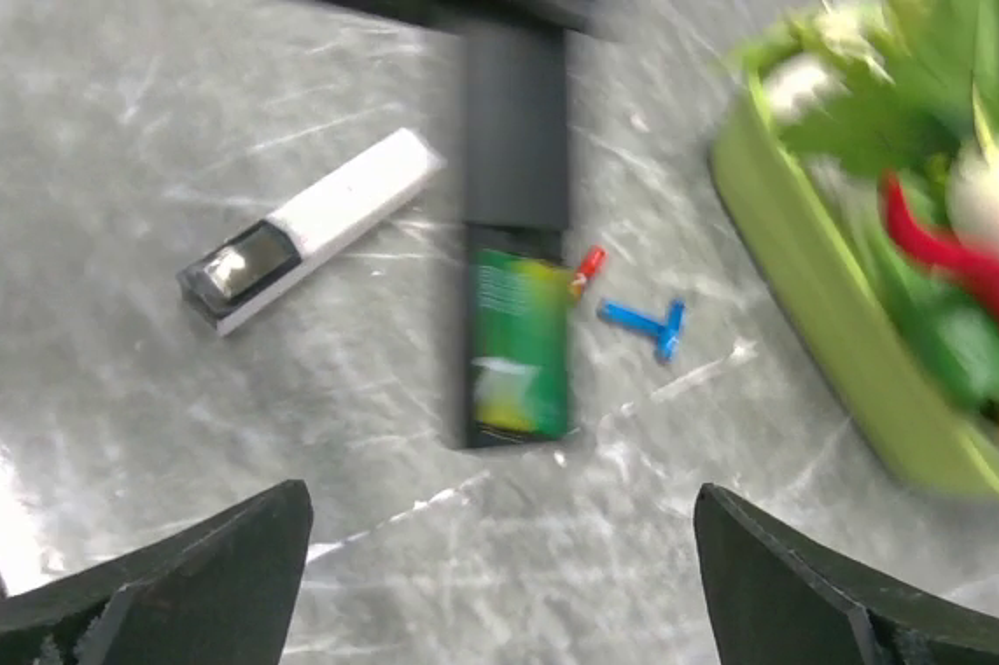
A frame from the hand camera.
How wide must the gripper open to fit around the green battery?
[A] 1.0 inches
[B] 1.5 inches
A
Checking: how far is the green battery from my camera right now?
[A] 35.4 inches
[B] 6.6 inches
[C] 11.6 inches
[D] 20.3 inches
B
